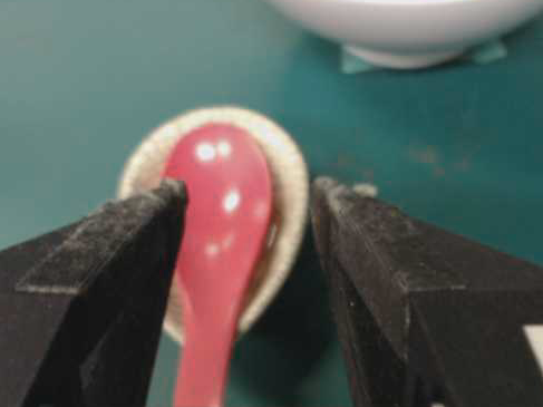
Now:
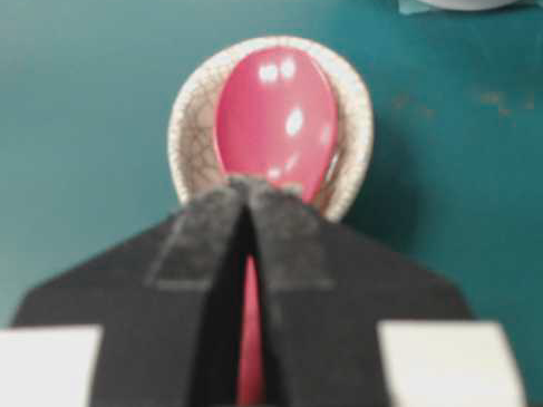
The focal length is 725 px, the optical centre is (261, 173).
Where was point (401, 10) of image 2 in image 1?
[345, 69]
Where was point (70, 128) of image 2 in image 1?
[32, 198]
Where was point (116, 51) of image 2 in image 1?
[75, 119]
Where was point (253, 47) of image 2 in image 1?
[197, 122]
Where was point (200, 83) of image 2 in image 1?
[148, 156]
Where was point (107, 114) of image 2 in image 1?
[66, 182]
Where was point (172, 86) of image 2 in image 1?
[128, 152]
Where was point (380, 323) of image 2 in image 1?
on the gripper
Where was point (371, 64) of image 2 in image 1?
[316, 125]
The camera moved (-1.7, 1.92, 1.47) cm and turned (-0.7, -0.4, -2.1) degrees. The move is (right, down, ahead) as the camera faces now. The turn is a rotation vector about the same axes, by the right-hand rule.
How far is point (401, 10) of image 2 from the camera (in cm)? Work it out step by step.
Same point in image 1: (345, 69)
Lens distortion: small
Without the rotation = (345, 69) rotated by (0.7, 0.4, 2.1) degrees = (354, 63)
Disparity in y = 63 - 10 = 53 px
Pixels from centre = 63 - 173 = -110 px
Depth = (focal length * move down - pixels from centre * move ahead) / disparity = (725 * 1.92 - (-110) * 1.47) / 53 = (1392 - (-161.7)) / 53 = 1553.7 / 53 = 29.3 cm
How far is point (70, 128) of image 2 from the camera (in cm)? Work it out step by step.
Same point in image 1: (32, 198)
Lens distortion: small
Without the rotation = (32, 198) rotated by (0.7, 0.4, 2.1) degrees = (37, 181)
Disparity in y = 181 - 128 = 53 px
Pixels from centre = 181 - 173 = 8 px
Depth = (focal length * move down - pixels from centre * move ahead) / disparity = (725 * 1.92 - 8 * 1.47) / 53 = (1392 - 11.76) / 53 = 1380.24 / 53 = 26.0 cm
